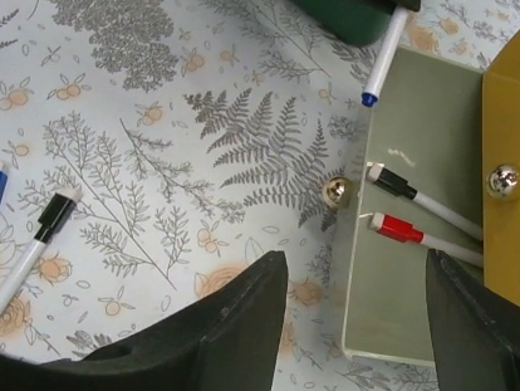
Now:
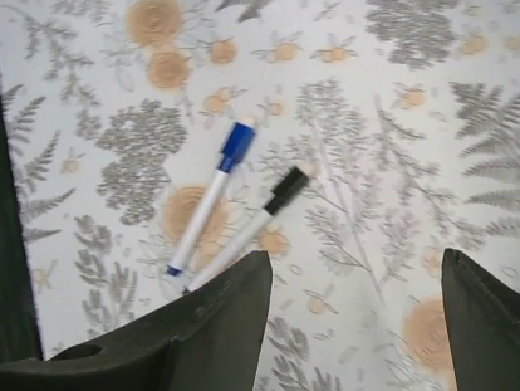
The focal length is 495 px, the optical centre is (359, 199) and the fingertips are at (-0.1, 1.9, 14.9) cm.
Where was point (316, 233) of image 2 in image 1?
[95, 247]
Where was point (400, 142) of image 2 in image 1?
[151, 152]
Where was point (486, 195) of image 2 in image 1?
[237, 176]
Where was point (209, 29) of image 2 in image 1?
out of view
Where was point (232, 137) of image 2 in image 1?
out of view
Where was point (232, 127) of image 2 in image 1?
out of view
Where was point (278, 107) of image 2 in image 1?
[24, 148]
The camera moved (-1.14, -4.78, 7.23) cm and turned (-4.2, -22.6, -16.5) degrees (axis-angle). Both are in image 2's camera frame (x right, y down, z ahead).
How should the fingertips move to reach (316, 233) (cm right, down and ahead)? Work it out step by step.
Same point in image 1: (95, 247)
Lens distortion: small
Corrected for the turn = (95, 247) rotated by (4.2, 22.6, 16.5) degrees = (312, 165)
Shift in y = 165 - 233 = -68 px
Pixels from centre = 165 - 199 = -34 px
Depth = (focal length * move down - pixels from centre * move ahead) / shift = (495 * (-4.78) - (-34) * 7.23) / (-68) = (-2366.1 - (-245.82)) / (-68) = -2120.28 / (-68) = 31.2 cm
Right of the camera = (x - centre x) * depth / focal length = (316 - 359) * 31.2 / 495 = -2.7 cm
Down from the camera = (y - centre y) * depth / focal length = (233 - 199) * 31.2 / 495 = 2.1 cm
From the fingertips = (right, down, depth) - fingertips = (-2.7, 2.1, 31.2) - (-0.1, 1.9, 14.9) = (-2.6, 0.2, 16.3) cm
Between the fingers? no
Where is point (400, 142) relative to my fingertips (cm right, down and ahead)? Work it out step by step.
Same point in image 1: (151, 152)
Lens distortion: small
Corrected for the turn = (151, 152) rotated by (4.2, 22.6, 16.5) degrees = (379, 93)
Shift in y = 93 - 142 = -49 px
Pixels from centre = 93 - 199 = -106 px
Depth = (focal length * move down - pixels from centre * move ahead) / shift = (495 * (-4.78) - (-106) * 7.23) / (-49) = (-2366.1 - (-766.38)) / (-49) = -1599.72 / (-49) = 32.6 cm
Right of the camera = (x - centre x) * depth / focal length = (400 - 359) * 32.6 / 495 = 2.7 cm
Down from the camera = (y - centre y) * depth / focal length = (142 - 199) * 32.6 / 495 = -3.8 cm
From the fingertips = (right, down, depth) - fingertips = (2.7, -3.8, 32.6) - (-0.1, 1.9, 14.9) = (2.8, -5.7, 17.7) cm
Between the fingers? no
